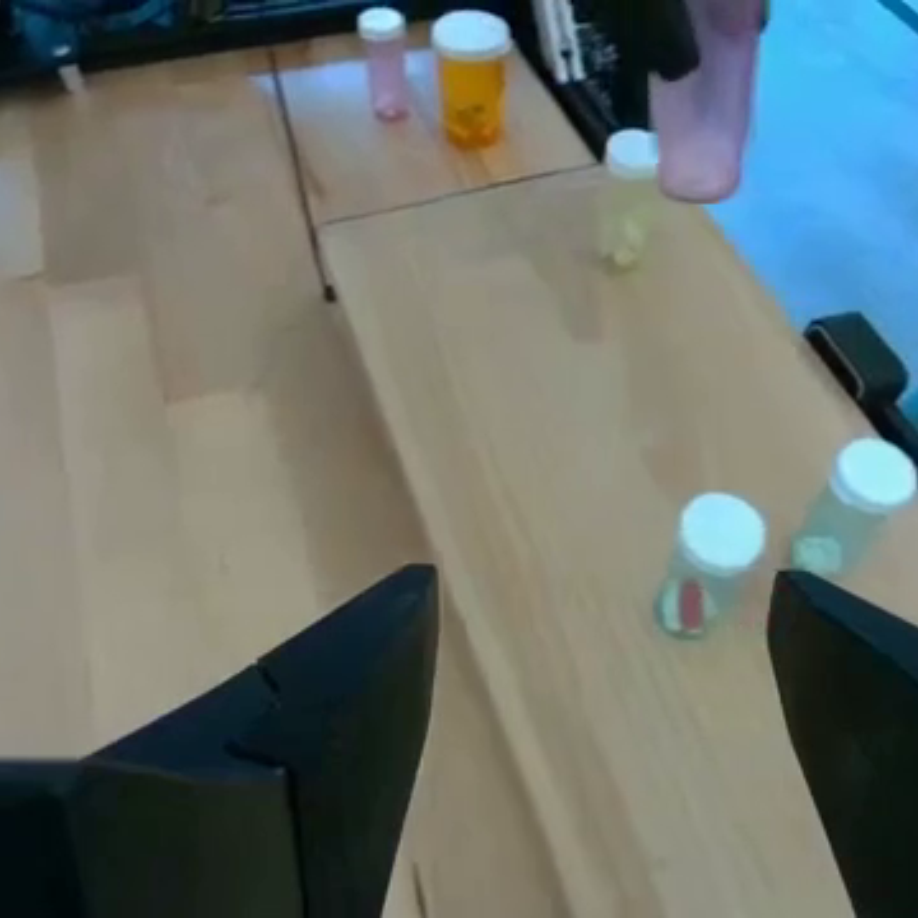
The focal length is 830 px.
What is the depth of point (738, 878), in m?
0.258
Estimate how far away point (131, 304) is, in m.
0.441
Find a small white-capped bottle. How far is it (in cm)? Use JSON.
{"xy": [715, 549], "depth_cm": 25.2}
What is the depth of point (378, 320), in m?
0.381
